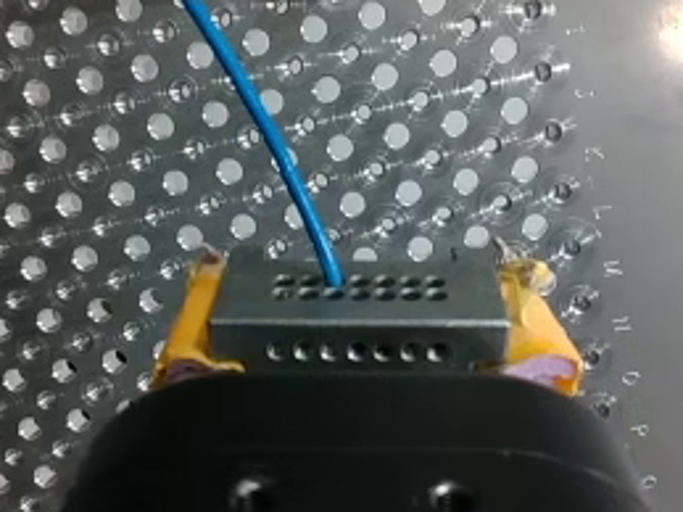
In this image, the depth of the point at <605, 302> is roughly 0.299 m.
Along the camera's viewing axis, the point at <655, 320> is 0.298 m out.
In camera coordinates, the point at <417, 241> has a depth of 0.303 m.
